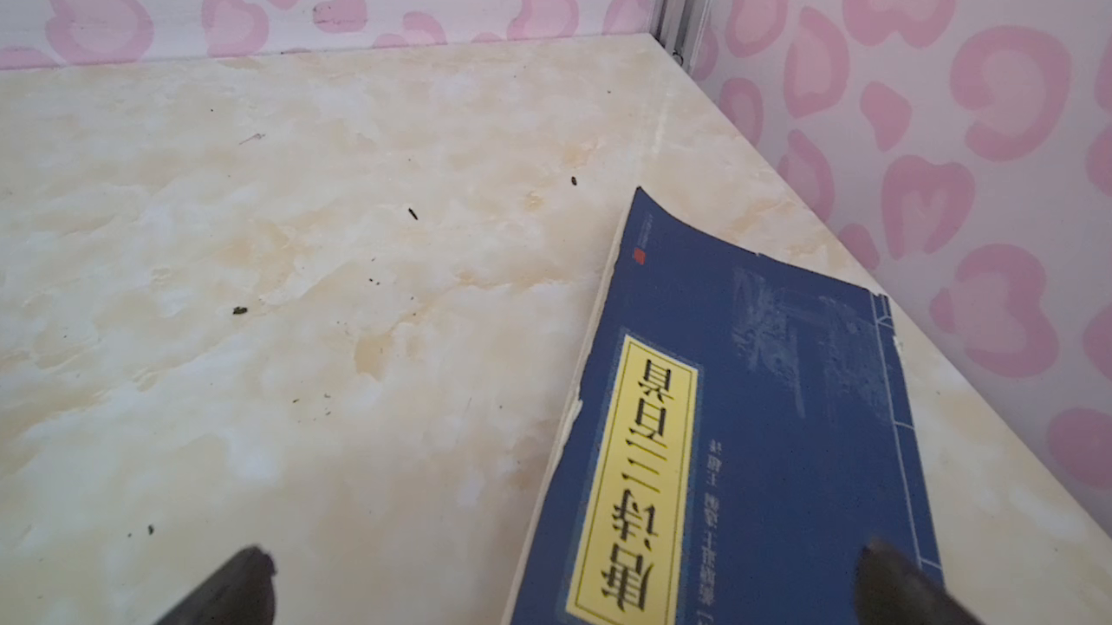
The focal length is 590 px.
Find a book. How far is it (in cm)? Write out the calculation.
Pixel: (735, 466)
Endpoints: (555, 440), (937, 553)
Apparent size = sqrt((937 - 555)^2 + (553 - 440)^2) = 398 px
True size: about 12.9 cm
Depth = focal length * true size / apparent size = 590 * 12.9 / 398 = 19.1 cm
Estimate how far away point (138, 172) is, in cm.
28.9
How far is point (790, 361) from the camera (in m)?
0.231
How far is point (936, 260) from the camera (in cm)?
32.8
